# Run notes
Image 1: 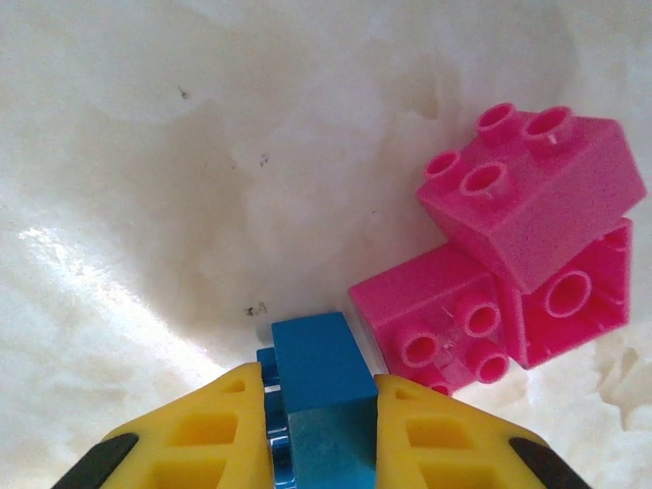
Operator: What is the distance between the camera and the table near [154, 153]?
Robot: 3.3 in.
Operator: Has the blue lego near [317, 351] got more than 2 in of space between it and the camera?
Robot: Yes.
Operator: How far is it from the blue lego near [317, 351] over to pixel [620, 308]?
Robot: 3.1 in.
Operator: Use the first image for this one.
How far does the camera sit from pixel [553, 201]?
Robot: 3.0 in.
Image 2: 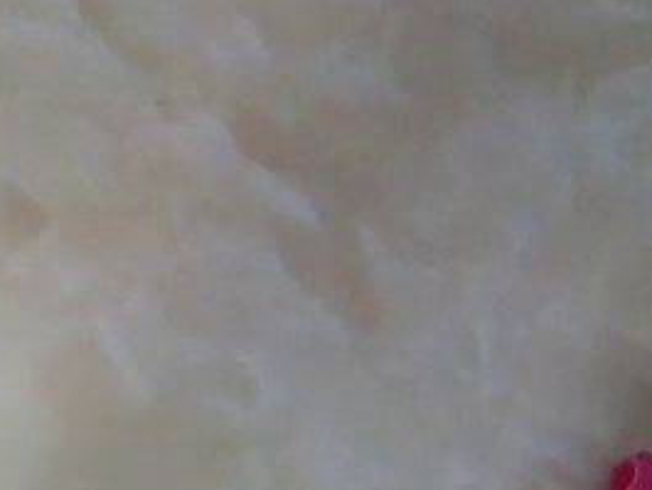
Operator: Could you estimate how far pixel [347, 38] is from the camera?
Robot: 8.0 in.
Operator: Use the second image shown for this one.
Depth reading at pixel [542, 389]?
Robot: 8.2 in.
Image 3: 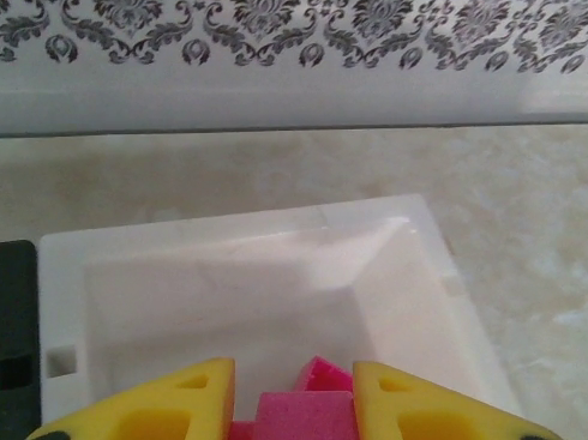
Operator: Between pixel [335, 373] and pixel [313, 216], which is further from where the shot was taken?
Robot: Pixel [335, 373].
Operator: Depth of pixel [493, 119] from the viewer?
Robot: 12.8 in.
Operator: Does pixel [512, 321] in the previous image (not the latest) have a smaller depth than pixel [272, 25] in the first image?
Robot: No.
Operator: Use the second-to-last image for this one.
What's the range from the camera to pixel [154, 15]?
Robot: 7.7 in.
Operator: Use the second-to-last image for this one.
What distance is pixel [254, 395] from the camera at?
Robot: 7.7 in.
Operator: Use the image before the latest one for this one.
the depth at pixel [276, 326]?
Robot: 7.8 in.
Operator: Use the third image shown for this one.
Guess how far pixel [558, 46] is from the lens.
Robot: 11.0 in.
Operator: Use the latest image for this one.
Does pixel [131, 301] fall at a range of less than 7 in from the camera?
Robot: Yes.
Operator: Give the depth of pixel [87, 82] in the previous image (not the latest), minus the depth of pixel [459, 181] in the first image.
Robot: 4.0 in.
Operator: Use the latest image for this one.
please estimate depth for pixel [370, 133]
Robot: 11.2 in.
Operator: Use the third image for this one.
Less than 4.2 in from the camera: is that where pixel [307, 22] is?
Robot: No.
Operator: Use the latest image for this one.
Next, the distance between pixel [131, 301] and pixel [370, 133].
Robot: 7.2 in.
